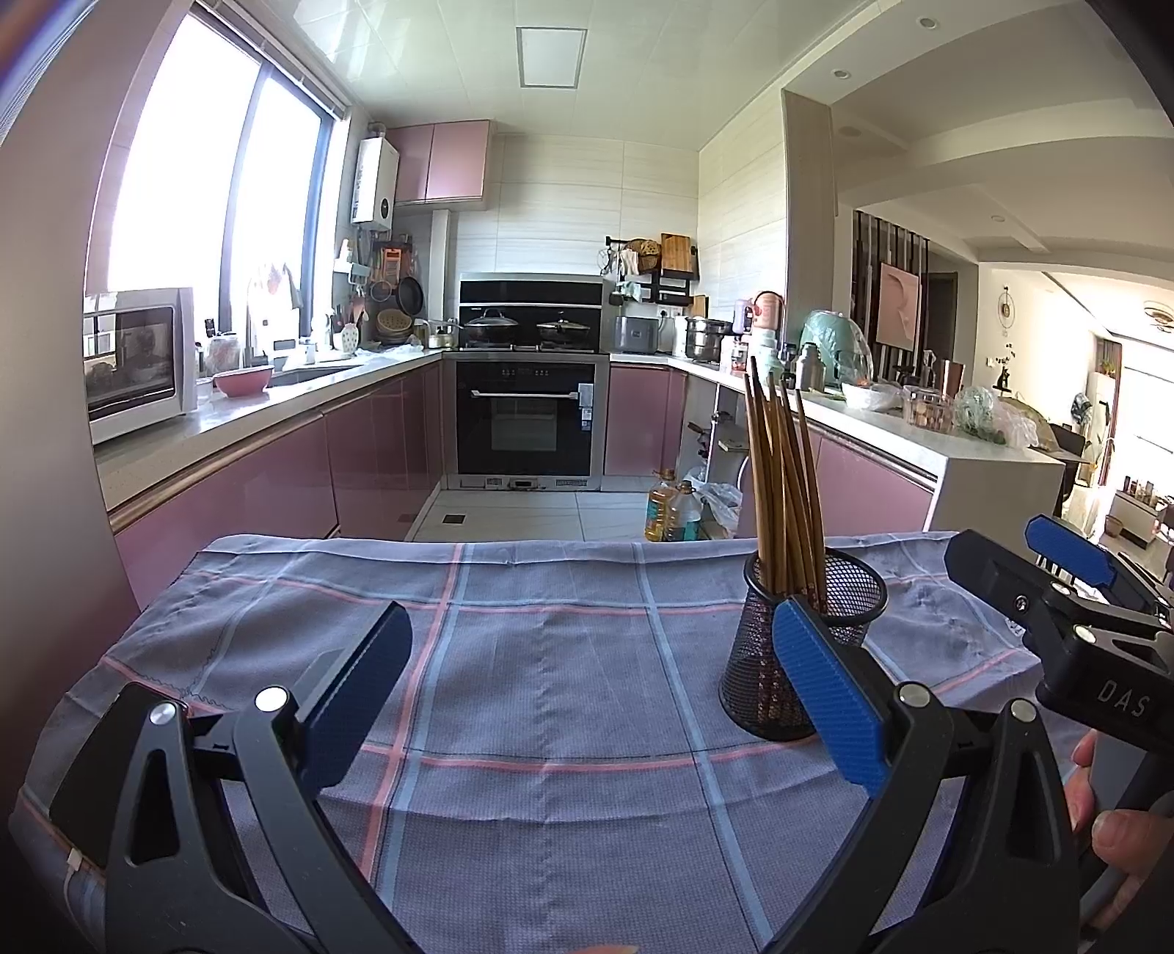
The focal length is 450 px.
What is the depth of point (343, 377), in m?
1.168
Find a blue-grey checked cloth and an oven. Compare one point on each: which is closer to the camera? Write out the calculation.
Blue-grey checked cloth: at (552, 783), depth ≈ 20.2 cm
Oven: at (532, 412), depth ≈ 249.3 cm
Comparison: 20.2 < 249.3
Answer: blue-grey checked cloth
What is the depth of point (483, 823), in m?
0.171
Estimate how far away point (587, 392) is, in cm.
247.5
